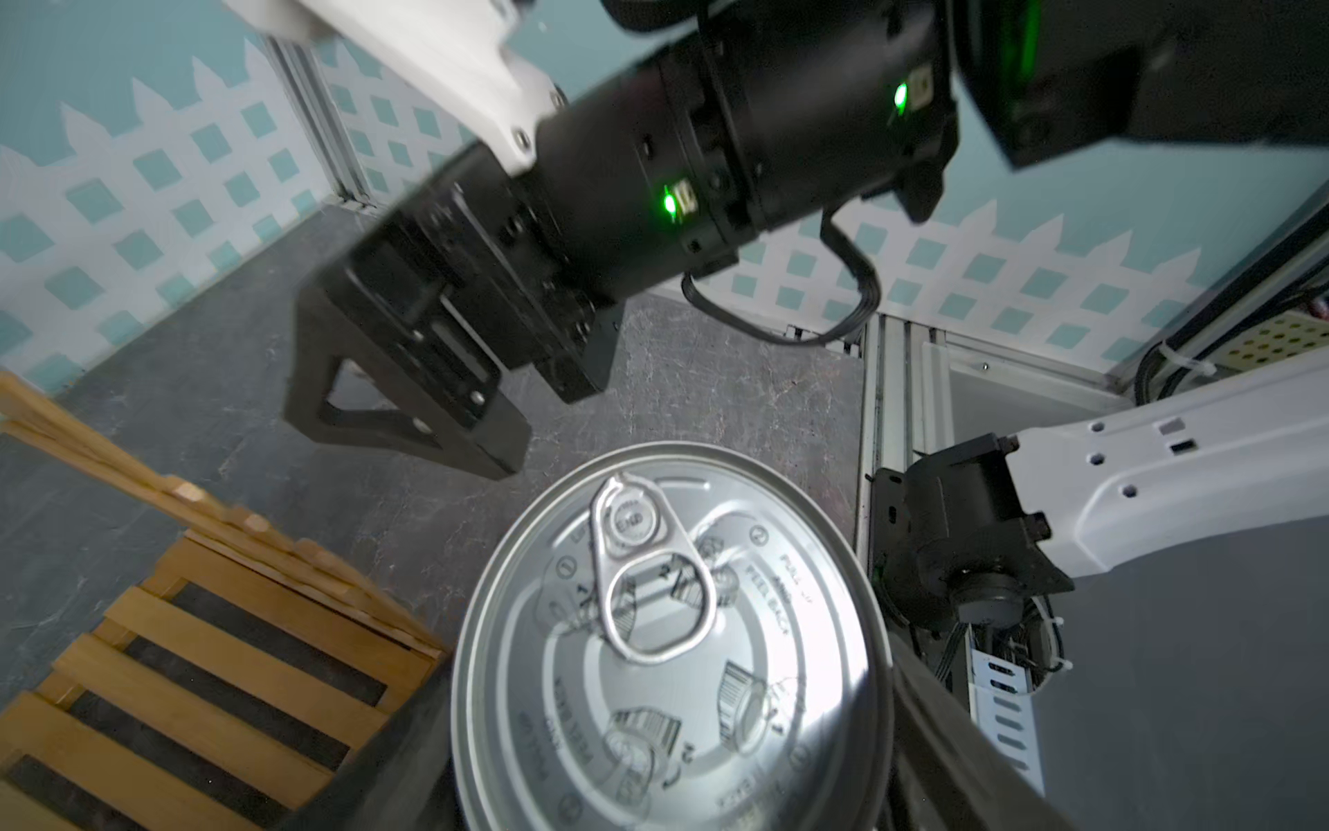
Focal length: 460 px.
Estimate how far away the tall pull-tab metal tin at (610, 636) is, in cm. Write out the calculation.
True size ≈ 7.7 cm
Edges: (461, 636), (884, 636)
Apparent size = 884 − 461 = 423 px
Distance = focal length × true size ÷ apparent size = 460 × 7.7 ÷ 423 = 8.4 cm
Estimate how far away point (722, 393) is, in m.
0.472
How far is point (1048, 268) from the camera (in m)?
0.469
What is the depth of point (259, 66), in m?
0.531
